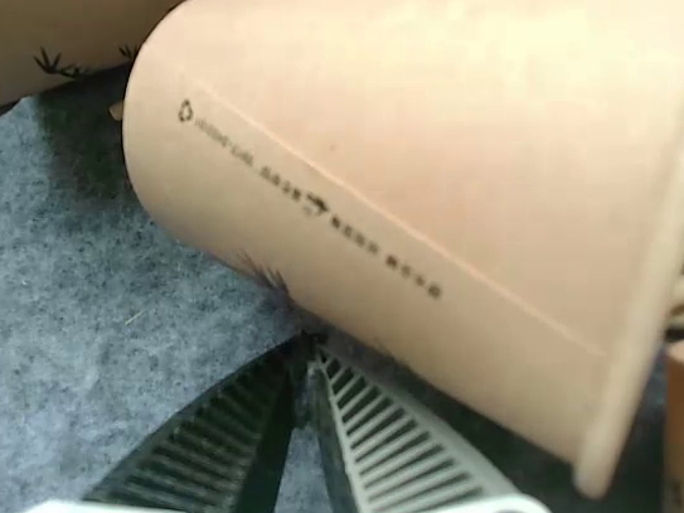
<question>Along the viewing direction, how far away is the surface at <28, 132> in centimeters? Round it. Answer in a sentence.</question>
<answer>The distance between the camera and the surface at <28, 132> comes out to 16 centimeters.</answer>
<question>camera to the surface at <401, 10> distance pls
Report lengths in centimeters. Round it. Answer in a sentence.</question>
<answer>The surface at <401, 10> has a depth from the camera of 8 centimeters.</answer>
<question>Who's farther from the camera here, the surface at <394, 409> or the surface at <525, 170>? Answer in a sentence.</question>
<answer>Between the surface at <394, 409> and the surface at <525, 170>, the object deeper in the scene is the surface at <394, 409>.</answer>
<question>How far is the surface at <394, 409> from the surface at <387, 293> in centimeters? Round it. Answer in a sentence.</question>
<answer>A straight line from the surface at <394, 409> to the surface at <387, 293> would be 3 centimeters long.</answer>
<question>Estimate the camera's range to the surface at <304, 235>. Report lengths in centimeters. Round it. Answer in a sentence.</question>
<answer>The surface at <304, 235> sits 8 centimeters from the camera.</answer>
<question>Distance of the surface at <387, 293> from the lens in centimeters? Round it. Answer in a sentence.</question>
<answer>From the viewpoint of this photo, the surface at <387, 293> is 8 centimeters away.</answer>
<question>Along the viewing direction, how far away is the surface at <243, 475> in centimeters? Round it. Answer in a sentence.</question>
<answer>The surface at <243, 475> lies at roughly 9 centimeters from the camera.</answer>
